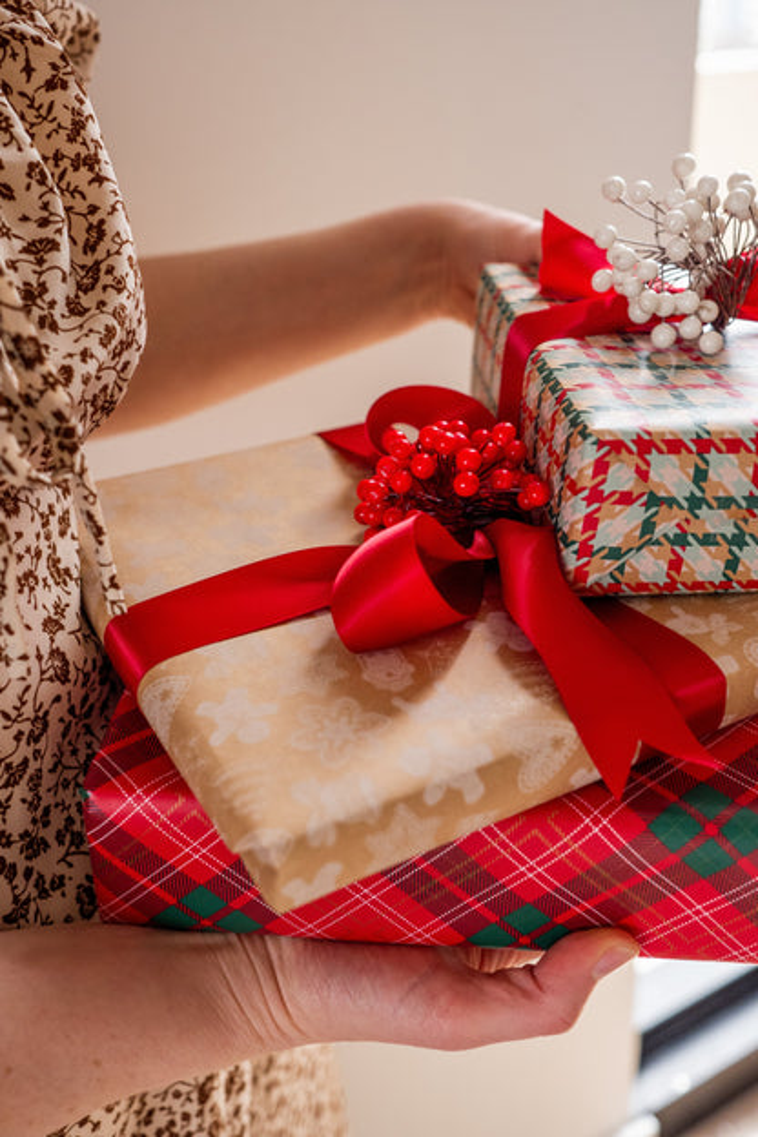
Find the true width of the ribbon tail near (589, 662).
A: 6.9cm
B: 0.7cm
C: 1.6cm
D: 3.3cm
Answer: D
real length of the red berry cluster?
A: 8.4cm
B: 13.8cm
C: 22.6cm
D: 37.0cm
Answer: A
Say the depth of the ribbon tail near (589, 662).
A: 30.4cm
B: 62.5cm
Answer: B
